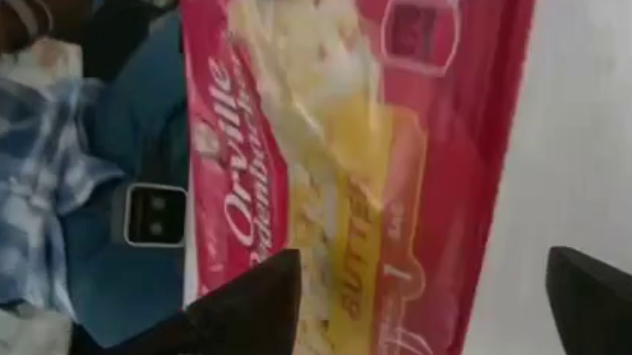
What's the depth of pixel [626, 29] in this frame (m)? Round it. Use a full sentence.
In this image, the depth of pixel [626, 29] is roughly 0.17 m.
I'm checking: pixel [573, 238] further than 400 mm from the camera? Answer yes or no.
No.
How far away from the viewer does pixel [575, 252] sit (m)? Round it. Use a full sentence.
In this image, the depth of pixel [575, 252] is roughly 0.10 m.
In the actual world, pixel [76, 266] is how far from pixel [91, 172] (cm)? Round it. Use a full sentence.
As the crow flies, pixel [76, 266] to pixel [91, 172] is 15 cm.
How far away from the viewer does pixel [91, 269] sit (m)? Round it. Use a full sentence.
The distance between the lens and pixel [91, 269] is 0.78 m.
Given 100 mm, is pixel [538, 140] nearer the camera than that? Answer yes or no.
No.
